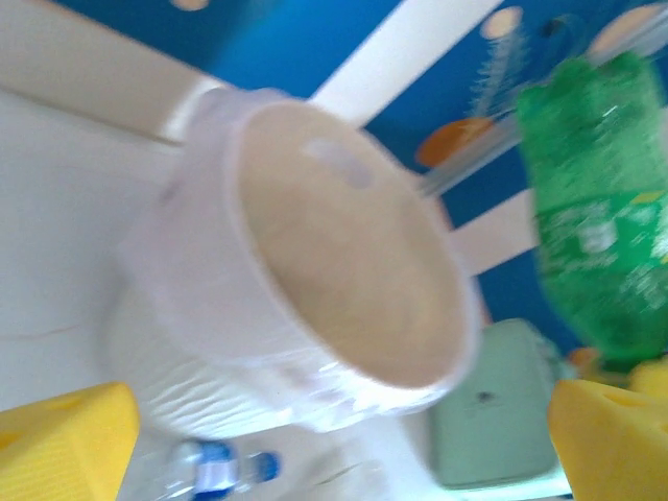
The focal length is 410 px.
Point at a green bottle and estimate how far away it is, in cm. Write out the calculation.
Pixel: (590, 125)
Opposite edges: (585, 59), (617, 371)
Apparent span = √((617 - 585)² + (371 - 59)²) = 314 px
True span ≈ 14.3 cm
Distance from the camera = focal length × true span / apparent span = 410 × 14.3 / 314 = 18.7 cm
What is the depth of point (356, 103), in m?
0.686
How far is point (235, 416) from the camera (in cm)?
34.2
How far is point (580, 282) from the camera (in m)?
0.180
